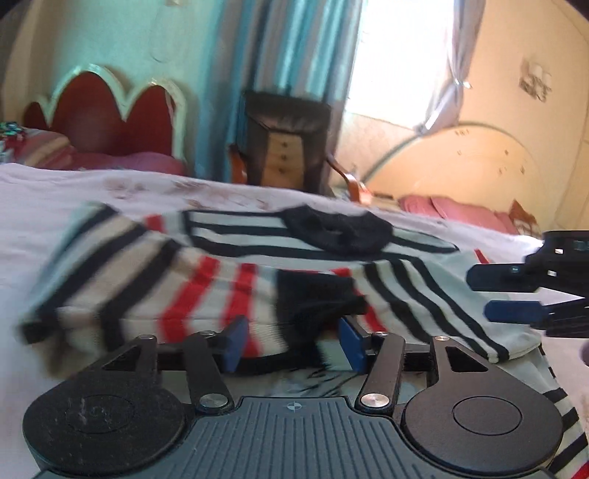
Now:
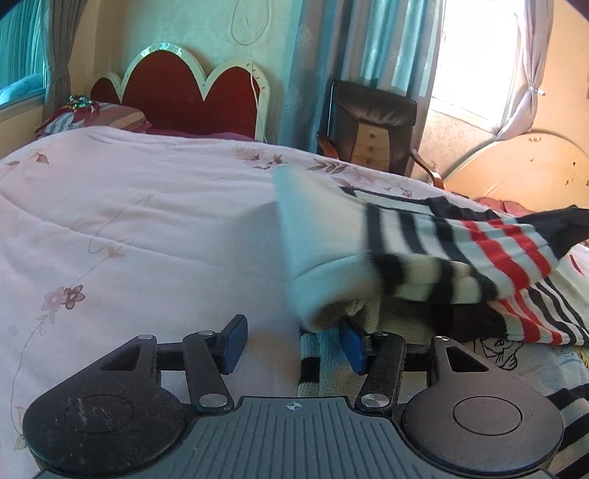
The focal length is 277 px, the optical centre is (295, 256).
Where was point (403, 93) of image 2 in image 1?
[318, 98]
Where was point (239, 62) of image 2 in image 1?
[156, 79]
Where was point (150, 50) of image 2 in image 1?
[75, 71]
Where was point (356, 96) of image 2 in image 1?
[267, 105]
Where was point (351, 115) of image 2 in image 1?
[261, 125]
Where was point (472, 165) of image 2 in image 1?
[395, 163]
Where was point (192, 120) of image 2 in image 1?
[113, 141]
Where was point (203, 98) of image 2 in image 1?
[123, 118]
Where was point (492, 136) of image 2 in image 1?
[415, 133]
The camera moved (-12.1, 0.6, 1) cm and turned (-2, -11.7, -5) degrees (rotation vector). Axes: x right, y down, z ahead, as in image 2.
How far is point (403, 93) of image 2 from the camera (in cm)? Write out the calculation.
Same point in image 1: (318, 98)
Lens distortion: too large to triangulate
Estimated depth ≈ 118.2 cm
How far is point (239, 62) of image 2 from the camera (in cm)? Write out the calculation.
Same point in image 1: (156, 79)
Lens distortion: too large to triangulate
Estimated depth ≈ 123.6 cm
